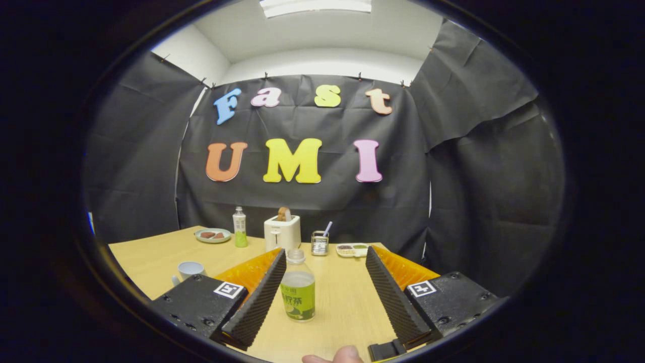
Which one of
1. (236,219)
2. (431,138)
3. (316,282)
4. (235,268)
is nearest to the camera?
(235,268)

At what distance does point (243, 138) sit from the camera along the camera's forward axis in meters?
0.923

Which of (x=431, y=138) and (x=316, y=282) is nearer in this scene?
(x=316, y=282)

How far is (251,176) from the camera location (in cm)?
89.0

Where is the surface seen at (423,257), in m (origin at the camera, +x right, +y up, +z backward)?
(0.623, -0.541, -0.806)

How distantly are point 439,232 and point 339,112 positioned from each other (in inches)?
41.00

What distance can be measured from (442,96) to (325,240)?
108.0 cm

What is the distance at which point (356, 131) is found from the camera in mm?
945

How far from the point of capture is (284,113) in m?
0.953

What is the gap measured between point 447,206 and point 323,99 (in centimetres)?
109.0

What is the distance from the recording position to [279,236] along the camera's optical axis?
59.4 cm

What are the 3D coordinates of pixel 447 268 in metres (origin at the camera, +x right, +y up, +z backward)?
(0.642, -0.510, -0.556)

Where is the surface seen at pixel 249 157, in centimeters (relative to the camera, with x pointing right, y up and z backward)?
(-47.9, 19.7, -90.6)

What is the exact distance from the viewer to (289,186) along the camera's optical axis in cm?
89.2

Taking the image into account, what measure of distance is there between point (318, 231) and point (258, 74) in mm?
1533

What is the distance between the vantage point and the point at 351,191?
0.891 metres

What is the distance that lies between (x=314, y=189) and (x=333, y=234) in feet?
0.998

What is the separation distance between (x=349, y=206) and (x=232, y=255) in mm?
658

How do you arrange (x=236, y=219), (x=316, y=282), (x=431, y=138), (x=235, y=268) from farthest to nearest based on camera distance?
1. (x=431, y=138)
2. (x=236, y=219)
3. (x=316, y=282)
4. (x=235, y=268)

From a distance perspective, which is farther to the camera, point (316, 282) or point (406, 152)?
point (406, 152)

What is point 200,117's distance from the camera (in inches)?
35.97

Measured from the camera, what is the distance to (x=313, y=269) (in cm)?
49.4
